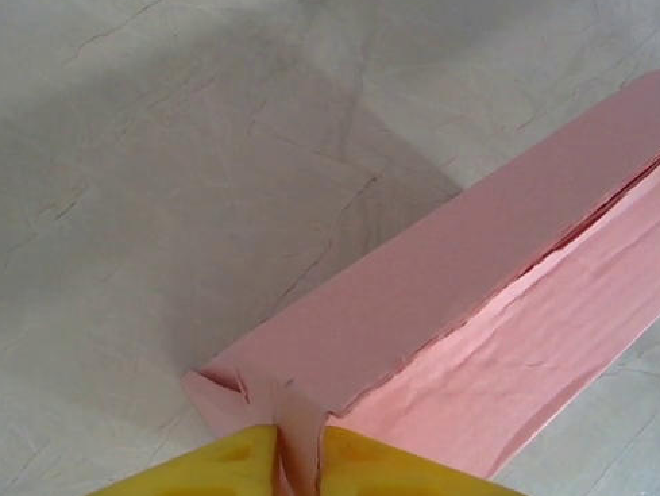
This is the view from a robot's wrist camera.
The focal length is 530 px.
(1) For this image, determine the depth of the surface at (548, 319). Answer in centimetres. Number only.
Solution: 13.1
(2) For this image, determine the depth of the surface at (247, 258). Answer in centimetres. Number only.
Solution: 20.8
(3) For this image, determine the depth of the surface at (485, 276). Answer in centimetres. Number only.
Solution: 11.1
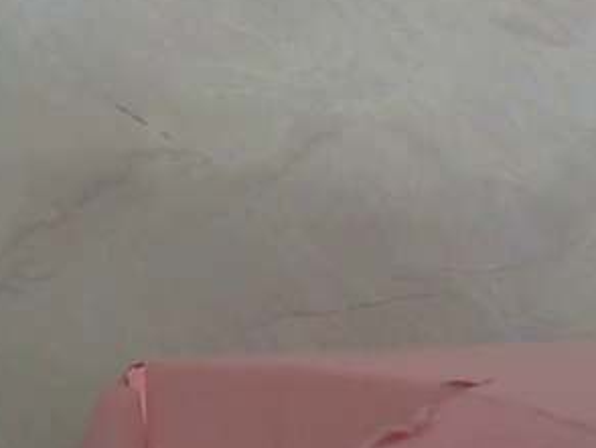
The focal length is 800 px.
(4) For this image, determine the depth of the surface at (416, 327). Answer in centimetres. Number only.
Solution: 24.1
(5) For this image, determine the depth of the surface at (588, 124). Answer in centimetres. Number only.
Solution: 33.8
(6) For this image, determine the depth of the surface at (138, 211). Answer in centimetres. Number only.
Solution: 22.1
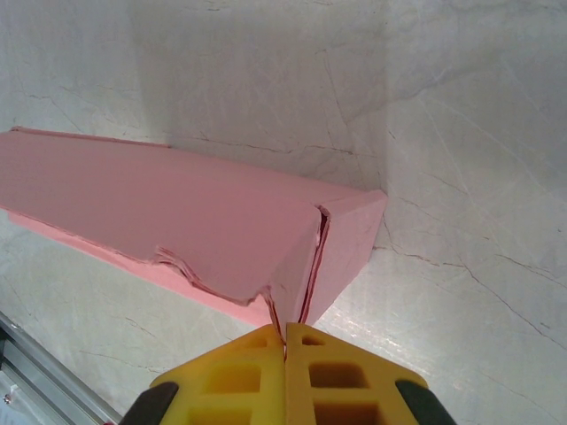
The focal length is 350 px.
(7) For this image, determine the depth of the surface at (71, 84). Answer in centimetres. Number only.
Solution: 28.0
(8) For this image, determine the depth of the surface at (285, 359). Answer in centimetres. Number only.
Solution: 7.1
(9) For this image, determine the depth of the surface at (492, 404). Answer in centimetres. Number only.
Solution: 17.6
